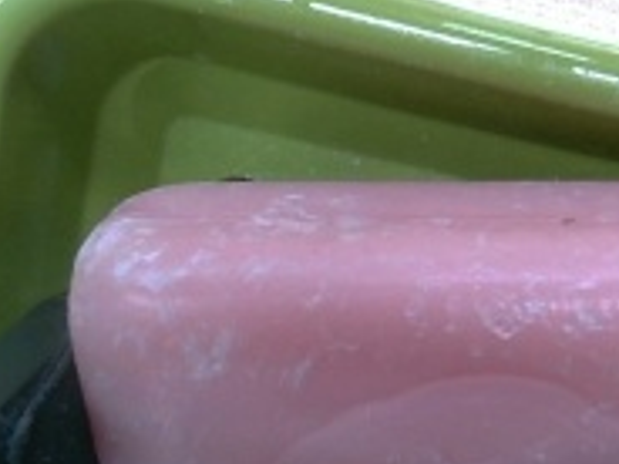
What's the spatial distance between the green soap dish located at (496,75) and the spot at pixel (371,230)?
0.024 m
What's the spatial distance between the spot at pixel (253,186) and the spot at pixel (75,384)?
0.026 m
What's the spatial distance between the spot at pixel (1,223) and the spot at pixel (15,327)?
0.012 m
What's the spatial distance between the spot at pixel (523,176) and the spot at pixel (563,72)?
0.029 m
distance camera the green soap dish located at (496,75)
0.078 m
What's the distance to the spot at pixel (75,384) from the camera position?
0.074 m
Let me know how far beyond the spot at pixel (371,230) the spot at pixel (15,327) sits along the viewing direction.
0.024 m
